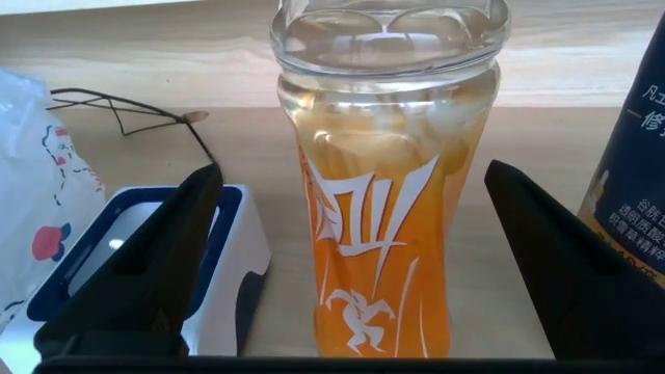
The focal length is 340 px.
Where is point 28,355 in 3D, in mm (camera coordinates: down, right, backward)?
(75, -135, -151)

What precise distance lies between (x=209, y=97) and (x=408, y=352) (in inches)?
19.37

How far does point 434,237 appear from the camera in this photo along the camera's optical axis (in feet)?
0.376

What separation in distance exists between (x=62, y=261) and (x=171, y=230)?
14.1 centimetres

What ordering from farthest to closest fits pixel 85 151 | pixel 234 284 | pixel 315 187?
pixel 85 151, pixel 234 284, pixel 315 187

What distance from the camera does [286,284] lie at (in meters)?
0.232

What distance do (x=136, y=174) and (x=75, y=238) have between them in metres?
0.163

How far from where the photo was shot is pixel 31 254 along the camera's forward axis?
0.215m

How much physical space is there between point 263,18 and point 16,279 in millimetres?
381

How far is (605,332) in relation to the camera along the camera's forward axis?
0.233ft

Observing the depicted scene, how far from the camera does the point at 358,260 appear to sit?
11.5 cm

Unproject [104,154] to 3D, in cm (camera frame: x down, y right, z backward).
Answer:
(-4.3, -29.7, -44.2)

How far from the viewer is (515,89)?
1.363ft

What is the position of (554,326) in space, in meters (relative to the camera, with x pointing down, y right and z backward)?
(0.036, 0.057, -0.087)

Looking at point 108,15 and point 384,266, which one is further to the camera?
point 108,15

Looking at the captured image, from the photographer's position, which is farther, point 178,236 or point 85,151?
point 85,151

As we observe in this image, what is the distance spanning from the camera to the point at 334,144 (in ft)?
0.306

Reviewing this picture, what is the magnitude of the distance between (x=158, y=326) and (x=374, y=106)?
0.072 metres

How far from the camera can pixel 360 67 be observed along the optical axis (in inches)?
3.26

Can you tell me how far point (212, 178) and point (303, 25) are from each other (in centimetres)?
5.6

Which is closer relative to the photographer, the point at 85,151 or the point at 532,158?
the point at 532,158

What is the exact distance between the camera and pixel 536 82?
405 millimetres

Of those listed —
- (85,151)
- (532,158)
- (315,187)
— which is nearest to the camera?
(315,187)
